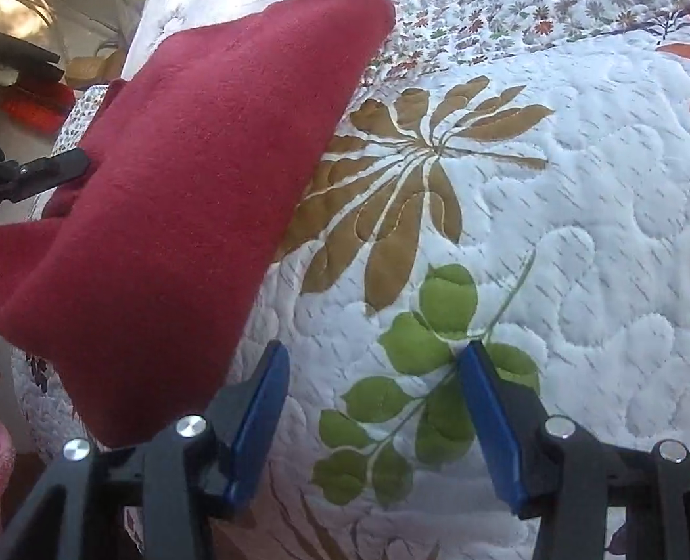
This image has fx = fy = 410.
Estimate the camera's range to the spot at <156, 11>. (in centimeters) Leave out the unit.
90.2

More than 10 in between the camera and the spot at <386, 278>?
No

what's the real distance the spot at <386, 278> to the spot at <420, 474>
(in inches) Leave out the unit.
2.8

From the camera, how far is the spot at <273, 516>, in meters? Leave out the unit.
0.157

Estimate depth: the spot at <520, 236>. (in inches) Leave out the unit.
4.7

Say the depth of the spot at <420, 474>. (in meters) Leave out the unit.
0.126

